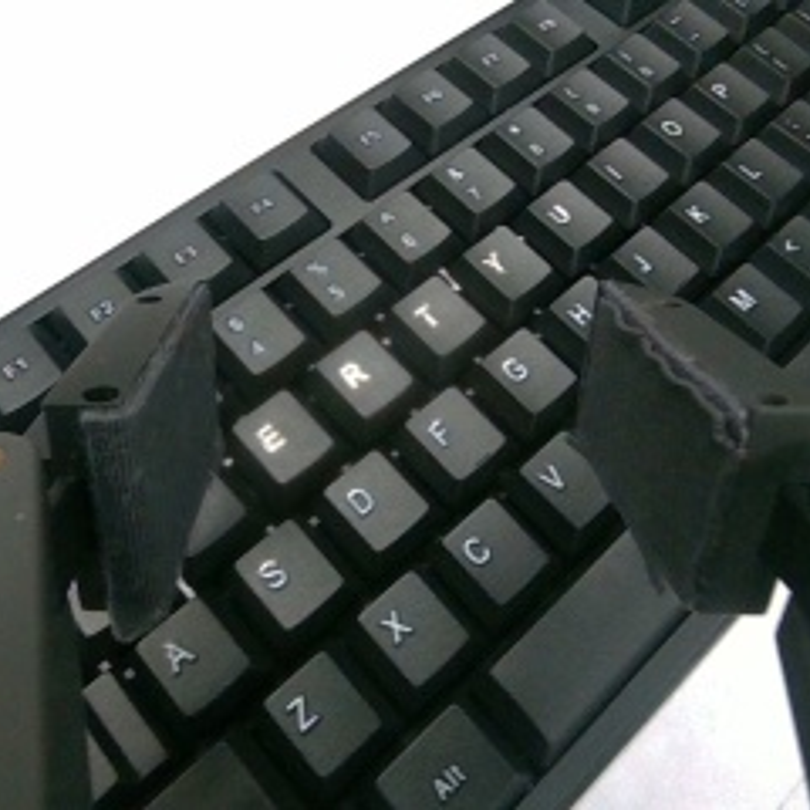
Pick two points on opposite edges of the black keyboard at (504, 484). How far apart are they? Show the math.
Real size: about 13.0 cm
Opposite edges: (287, 139), (648, 713)
Size in pixels = sqrt((648 - 287)^2 + (713 - 139)^2) = 678 px
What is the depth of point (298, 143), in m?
0.16
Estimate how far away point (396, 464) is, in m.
0.13
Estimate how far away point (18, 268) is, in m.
0.16
